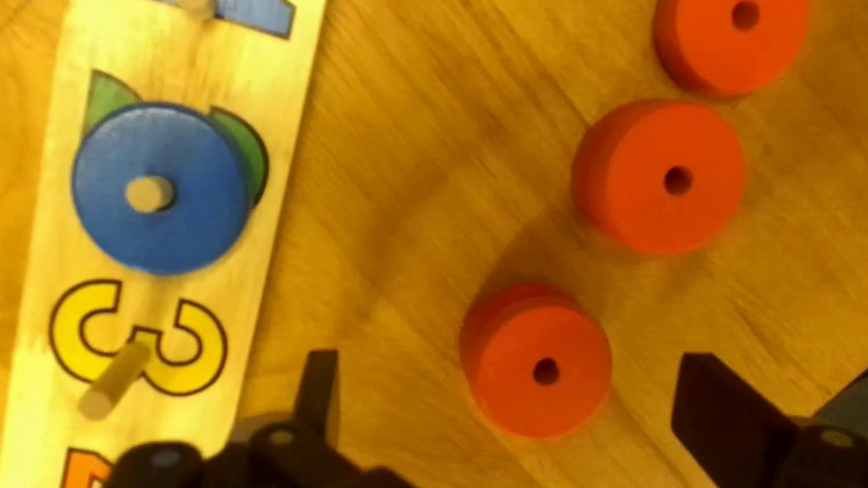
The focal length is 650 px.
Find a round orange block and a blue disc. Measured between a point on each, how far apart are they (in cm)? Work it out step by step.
Round orange block: pixel (731, 12), depth ≈ 16.0 cm
Blue disc: pixel (157, 140), depth ≈ 13.7 cm
Gap in the image plane ≈ 13.7 cm
Depth gap = 16.0 - 13.7 = 2.3 cm
Total distance = sqrt(gap in the image plane^2 + depth gap^2) = sqrt(13.7^2 + 2.3^2) = 13.9 cm
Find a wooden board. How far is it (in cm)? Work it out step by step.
Location: (141, 55)
Edges: (29, 264), (259, 302)
Span in pixels = sqrt((259 - 29)^2 + (302 - 264)^2) = 233 px
Physical span ≈ 5.3 cm
Distance from the camera = focal length * physical span / span in pixels = 650 * 5.3 / 233 = 14.8 cm
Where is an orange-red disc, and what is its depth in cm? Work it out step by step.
Location: (660, 167)
Edges: (658, 102), (658, 254)
Span in pixels = 254 - 102 = 152 px
Physical span ≈ 3.6 cm
Distance from the camera = focal length * physical span / span in pixels = 650 * 3.6 / 152 = 15.4 cm
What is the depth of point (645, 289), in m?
0.185
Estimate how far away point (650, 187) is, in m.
0.157
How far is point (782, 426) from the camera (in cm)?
12.6
